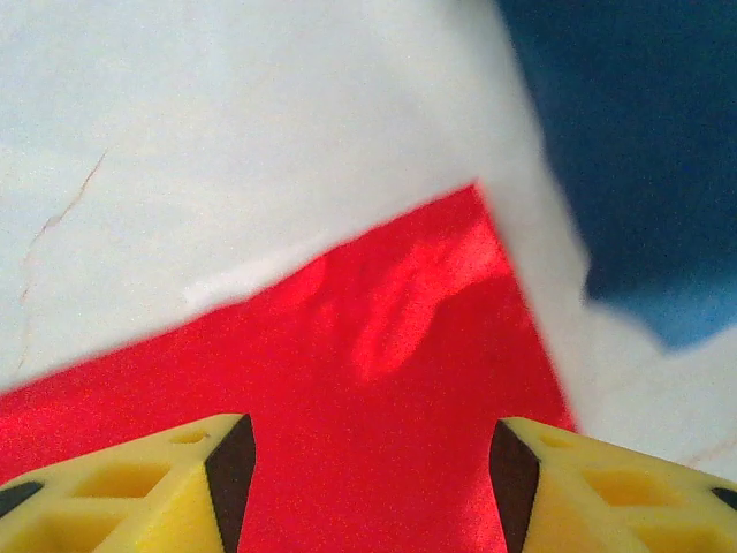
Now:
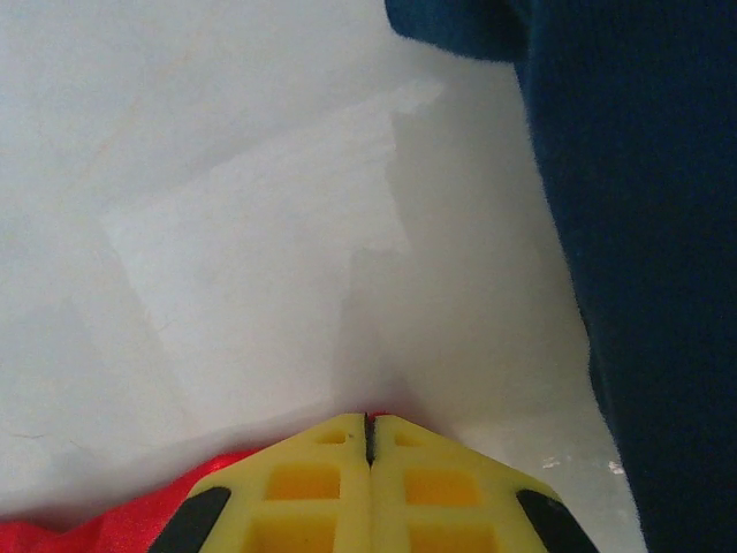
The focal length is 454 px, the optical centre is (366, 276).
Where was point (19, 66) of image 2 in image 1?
[233, 31]
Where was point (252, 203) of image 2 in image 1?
[355, 91]
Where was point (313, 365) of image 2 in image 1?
[385, 190]
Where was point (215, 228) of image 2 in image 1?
[332, 109]
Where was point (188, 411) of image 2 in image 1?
[300, 234]
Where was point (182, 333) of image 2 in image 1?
[304, 178]
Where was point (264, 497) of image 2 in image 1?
on the gripper
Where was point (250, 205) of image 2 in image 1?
[354, 93]
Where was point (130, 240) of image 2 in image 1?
[280, 122]
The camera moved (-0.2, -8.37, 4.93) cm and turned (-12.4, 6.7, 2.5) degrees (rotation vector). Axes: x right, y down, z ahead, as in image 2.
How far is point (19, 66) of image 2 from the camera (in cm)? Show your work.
In image 1: (233, 31)
Lens distortion: small
Corrected for the turn = (233, 31) rotated by (12.4, -6.7, -2.5) degrees = (129, -123)
Parallax in y = -123 − 66 = -189 px
Pixels from centre = -123 − 276 = -399 px
Depth = (focal length × move down − pixels from centre × move ahead) ÷ parallax = (454 × (-8.37) − (-399) × 4.93) ÷ (-189) = (-3799.98 − (-1967.07)) ÷ (-189) = -1832.91 ÷ (-189) = 9.7 cm
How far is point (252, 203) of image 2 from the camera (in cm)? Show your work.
In image 1: (355, 91)
Lens distortion: small
Corrected for the turn = (355, 91) rotated by (12.4, -6.7, -2.5) degrees = (285, -38)
Parallax in y = -38 − 203 = -241 px
Pixels from centre = -38 − 276 = -314 px
Depth = (focal length × move down − pixels from centre × move ahead) ÷ parallax = (454 × (-8.37) − (-314) × 4.93) ÷ (-241) = (-3799.98 − (-1548.02)) ÷ (-241) = -2251.96 ÷ (-241) = 9.3 cm
